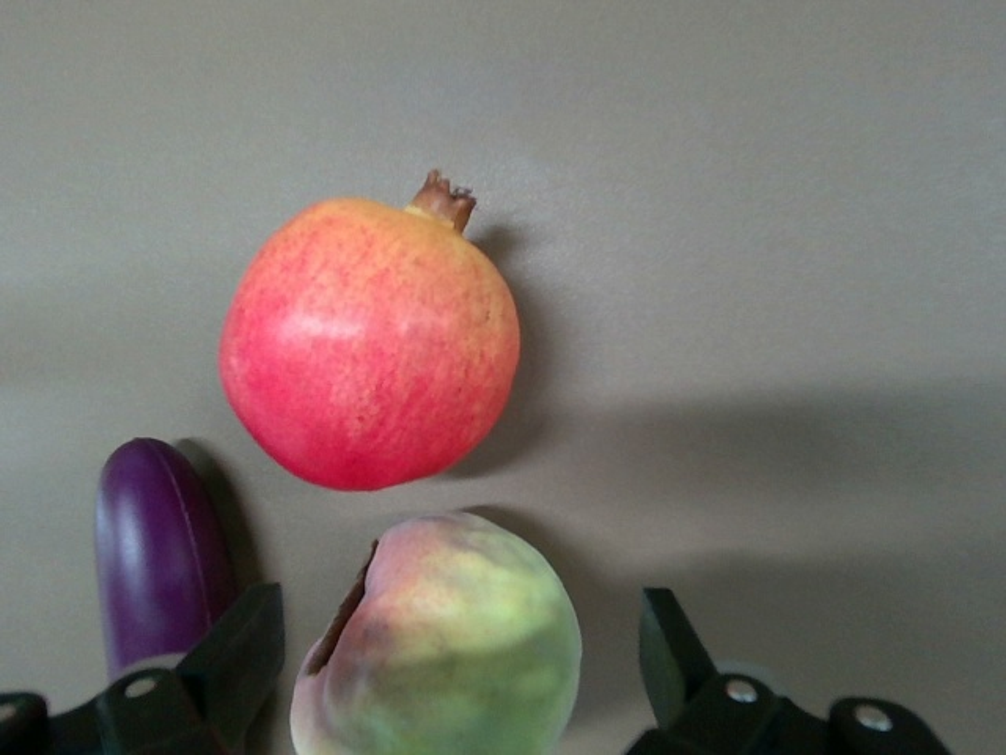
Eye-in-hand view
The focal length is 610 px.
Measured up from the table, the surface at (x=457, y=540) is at 4 centimetres.
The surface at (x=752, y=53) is 0 centimetres above the table.
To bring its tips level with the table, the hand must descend 4 centimetres.
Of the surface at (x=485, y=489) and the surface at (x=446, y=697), the surface at (x=485, y=489) is lower.
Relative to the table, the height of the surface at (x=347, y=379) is 7 centimetres.
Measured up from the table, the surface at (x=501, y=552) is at 4 centimetres.
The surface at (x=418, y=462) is 5 centimetres above the table.
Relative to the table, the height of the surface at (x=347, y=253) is 7 centimetres.
